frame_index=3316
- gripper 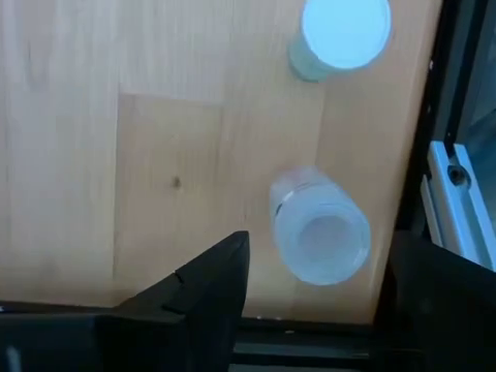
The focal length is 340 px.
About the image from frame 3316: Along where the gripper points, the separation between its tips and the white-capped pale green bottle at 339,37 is 0.8 cm.
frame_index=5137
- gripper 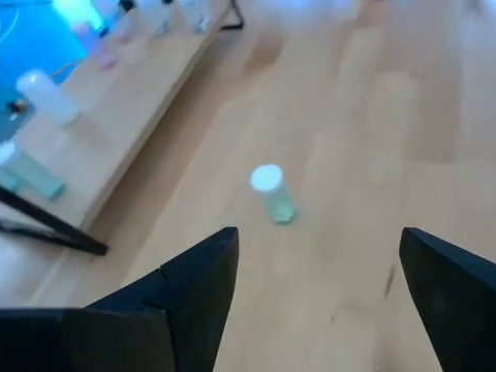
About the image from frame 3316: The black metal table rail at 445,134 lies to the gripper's right.
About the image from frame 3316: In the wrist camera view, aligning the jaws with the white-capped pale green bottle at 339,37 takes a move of 0.4 cm to the right and 6.3 cm up.
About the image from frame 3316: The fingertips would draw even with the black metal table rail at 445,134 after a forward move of 7.1 cm.
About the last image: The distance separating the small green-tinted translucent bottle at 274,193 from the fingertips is 16.5 cm.
